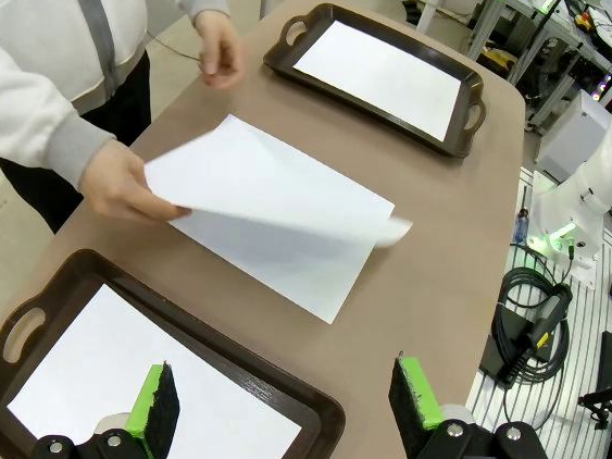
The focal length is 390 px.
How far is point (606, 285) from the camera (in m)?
0.730
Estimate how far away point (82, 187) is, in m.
0.378
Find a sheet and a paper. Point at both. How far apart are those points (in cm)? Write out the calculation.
Sheet: pixel (285, 218), depth ≈ 53.1 cm
Paper: pixel (357, 63), depth ≈ 68.5 cm
Difference across the image ≈ 34.5 cm
Depth difference = 68.5 − 53.1 = 15.4 cm
Distance = √(difference across the image² + depth difference²) = √(34.5² + 15.4²) = 37.8 cm
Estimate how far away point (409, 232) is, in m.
0.550
